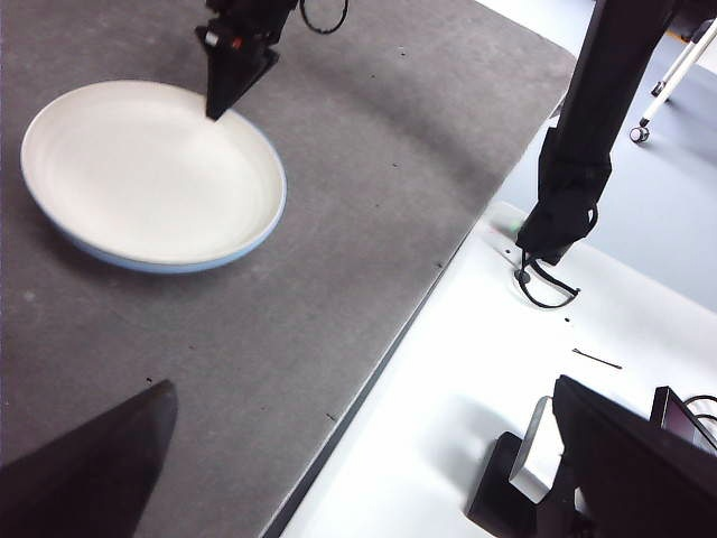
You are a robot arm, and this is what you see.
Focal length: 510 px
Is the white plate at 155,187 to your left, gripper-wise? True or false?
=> true
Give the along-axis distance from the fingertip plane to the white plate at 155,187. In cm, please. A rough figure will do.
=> 39 centimeters
